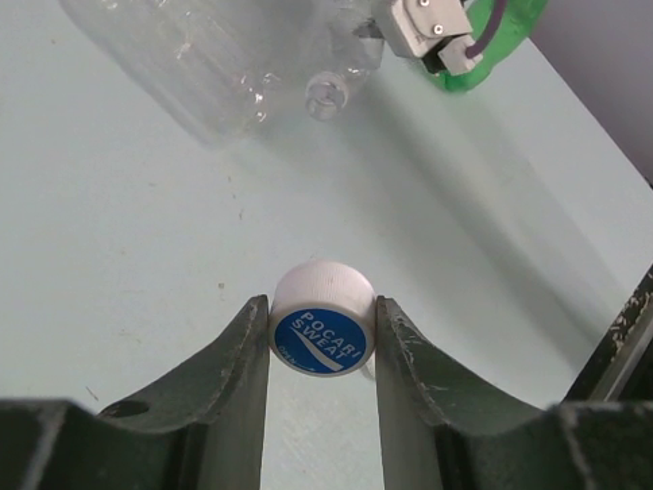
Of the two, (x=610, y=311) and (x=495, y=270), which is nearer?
(x=495, y=270)

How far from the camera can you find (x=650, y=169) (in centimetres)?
69.8

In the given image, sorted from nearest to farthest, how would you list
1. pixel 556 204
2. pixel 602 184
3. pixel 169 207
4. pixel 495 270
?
pixel 169 207, pixel 495 270, pixel 556 204, pixel 602 184

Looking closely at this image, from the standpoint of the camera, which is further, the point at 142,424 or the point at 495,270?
the point at 495,270

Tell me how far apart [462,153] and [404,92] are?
0.083 metres

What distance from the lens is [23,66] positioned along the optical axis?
0.364 m

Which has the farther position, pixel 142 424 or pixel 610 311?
pixel 610 311

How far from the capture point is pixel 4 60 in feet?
1.183

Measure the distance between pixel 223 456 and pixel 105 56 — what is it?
1.271 feet

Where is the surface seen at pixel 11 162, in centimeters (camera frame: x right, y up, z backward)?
(-20.1, 5.2, -33.6)

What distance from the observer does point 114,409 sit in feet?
0.245

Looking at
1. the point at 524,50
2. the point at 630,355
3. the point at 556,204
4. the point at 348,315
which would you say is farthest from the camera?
the point at 524,50

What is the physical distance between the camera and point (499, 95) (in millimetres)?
581

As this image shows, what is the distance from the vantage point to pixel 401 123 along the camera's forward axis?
0.498 m

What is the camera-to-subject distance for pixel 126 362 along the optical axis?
1.043 feet

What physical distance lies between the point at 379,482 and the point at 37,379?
0.221 m

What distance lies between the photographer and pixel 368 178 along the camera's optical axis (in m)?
0.454

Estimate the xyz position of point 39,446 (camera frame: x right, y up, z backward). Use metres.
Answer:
(-0.020, -0.014, -0.037)

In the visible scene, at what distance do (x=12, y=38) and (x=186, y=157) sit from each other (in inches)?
5.64

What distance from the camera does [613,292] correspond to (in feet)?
1.754

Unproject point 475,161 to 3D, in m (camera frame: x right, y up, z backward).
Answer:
(0.148, 0.083, -0.521)

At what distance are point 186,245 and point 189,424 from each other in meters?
0.309

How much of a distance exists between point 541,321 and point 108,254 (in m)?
0.368
